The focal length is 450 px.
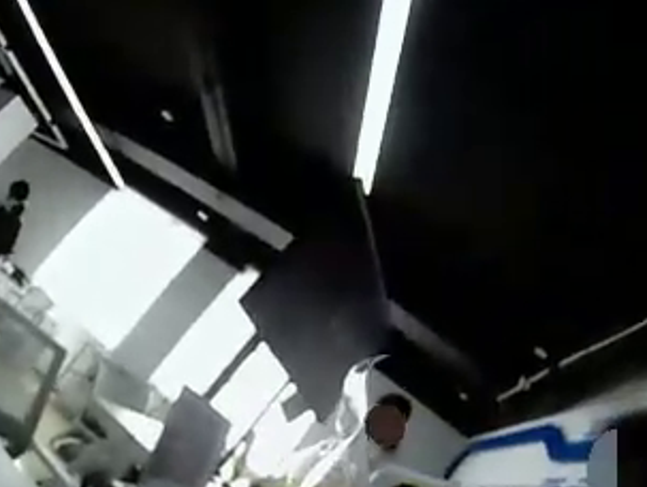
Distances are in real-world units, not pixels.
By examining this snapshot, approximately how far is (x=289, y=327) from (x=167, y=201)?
4.694 m

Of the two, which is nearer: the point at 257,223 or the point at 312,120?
the point at 312,120

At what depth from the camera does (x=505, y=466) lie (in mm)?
2686

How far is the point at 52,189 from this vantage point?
5233mm

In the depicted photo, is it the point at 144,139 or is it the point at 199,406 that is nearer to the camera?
the point at 199,406

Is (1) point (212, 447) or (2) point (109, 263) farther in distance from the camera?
(2) point (109, 263)

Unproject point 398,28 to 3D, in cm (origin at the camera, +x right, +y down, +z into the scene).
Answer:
(28.9, -83.7, 157.9)

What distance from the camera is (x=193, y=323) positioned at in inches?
181.62

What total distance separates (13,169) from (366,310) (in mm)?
6240

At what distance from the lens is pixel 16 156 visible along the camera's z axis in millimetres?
5422

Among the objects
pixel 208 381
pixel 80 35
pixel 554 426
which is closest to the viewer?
pixel 554 426

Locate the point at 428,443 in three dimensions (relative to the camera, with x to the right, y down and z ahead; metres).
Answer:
(0.990, 1.774, 3.758)

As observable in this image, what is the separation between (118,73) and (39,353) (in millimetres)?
3406

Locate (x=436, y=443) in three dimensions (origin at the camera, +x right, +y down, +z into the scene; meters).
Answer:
(1.074, 1.778, 3.763)

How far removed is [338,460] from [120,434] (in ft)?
6.966

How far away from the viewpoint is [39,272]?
4.655m

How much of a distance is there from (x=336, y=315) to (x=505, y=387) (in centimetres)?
292.0

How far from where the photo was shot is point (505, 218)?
8.485ft

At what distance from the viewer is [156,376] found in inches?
167.72

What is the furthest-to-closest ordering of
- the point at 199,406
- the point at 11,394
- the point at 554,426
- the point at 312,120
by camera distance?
the point at 312,120, the point at 554,426, the point at 11,394, the point at 199,406

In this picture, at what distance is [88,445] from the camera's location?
181.5 cm

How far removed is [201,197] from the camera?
4.381 m

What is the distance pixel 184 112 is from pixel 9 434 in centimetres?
326.1
